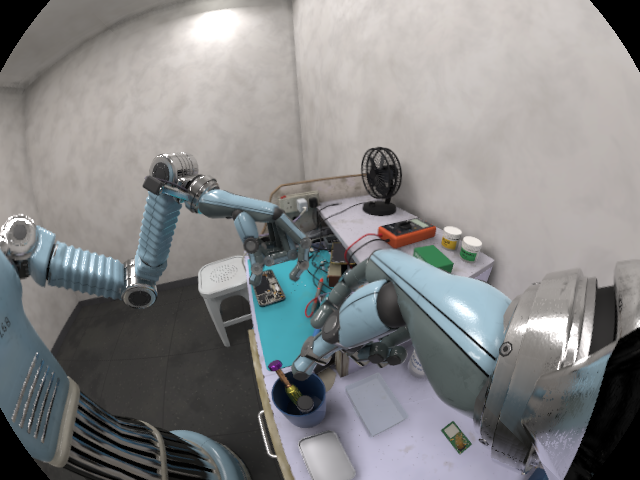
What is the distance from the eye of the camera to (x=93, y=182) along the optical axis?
108.8 centimetres

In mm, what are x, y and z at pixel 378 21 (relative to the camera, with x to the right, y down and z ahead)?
(210, -785, 478)

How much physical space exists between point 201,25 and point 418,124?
73.14 inches

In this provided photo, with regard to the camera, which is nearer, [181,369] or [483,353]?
[483,353]

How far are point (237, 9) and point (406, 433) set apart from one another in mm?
2410

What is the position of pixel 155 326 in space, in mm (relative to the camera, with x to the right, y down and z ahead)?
(-1329, 699, 1309)

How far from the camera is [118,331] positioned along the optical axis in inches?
46.70

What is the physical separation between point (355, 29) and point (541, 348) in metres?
1.08

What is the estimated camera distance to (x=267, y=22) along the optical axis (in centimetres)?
109.1

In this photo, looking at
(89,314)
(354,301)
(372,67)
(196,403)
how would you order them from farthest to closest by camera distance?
(89,314) → (196,403) → (372,67) → (354,301)

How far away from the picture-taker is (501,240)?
379 millimetres

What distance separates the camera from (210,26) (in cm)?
95.3

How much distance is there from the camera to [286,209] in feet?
2.44

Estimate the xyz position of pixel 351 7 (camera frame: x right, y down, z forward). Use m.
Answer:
(0.137, -1.013, 0.549)

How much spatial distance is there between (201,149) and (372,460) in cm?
186.8

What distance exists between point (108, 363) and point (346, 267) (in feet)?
6.25

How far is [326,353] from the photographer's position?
5.35 inches

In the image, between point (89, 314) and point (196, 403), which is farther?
point (89, 314)

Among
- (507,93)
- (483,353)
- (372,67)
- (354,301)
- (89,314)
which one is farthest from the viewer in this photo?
(89,314)

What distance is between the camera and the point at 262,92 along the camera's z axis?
4.530ft

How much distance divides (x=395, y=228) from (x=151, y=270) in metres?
0.55

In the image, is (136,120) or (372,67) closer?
(372,67)

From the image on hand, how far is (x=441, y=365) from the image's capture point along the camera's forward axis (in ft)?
0.17
